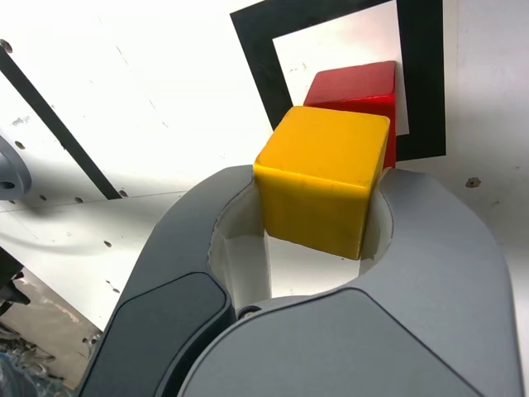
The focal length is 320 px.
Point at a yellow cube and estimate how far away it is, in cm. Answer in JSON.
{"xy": [322, 177], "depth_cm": 9.8}
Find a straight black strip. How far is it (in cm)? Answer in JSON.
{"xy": [58, 127], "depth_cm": 26.3}
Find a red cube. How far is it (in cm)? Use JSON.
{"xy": [357, 90], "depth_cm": 14.4}
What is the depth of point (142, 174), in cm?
27.2
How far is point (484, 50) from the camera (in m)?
0.15
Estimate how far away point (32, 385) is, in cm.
412.4
